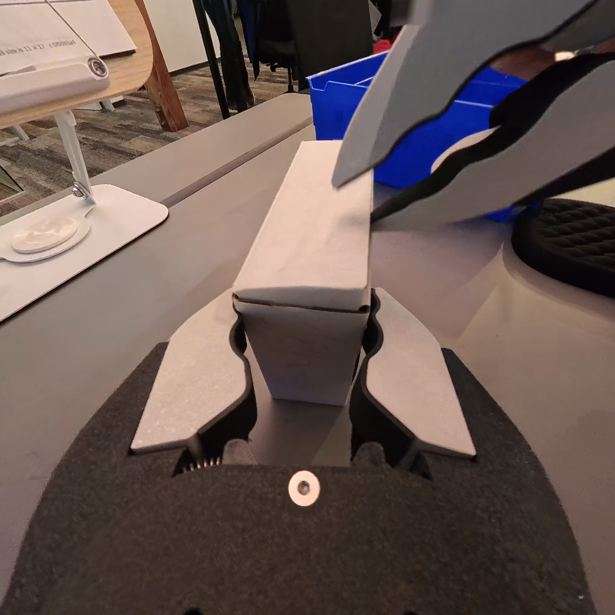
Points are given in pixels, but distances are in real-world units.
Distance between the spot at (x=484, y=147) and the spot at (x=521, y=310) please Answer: 7.1 inches.
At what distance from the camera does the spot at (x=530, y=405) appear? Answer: 6.7 inches.
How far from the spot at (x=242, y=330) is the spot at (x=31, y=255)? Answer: 12.5 inches.
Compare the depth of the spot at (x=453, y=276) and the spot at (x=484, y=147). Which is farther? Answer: The spot at (x=453, y=276).
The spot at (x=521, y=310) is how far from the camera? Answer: 8.5 inches.
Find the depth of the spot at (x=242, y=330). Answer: 4.0 inches.
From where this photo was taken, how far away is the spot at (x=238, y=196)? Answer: 13.7 inches.
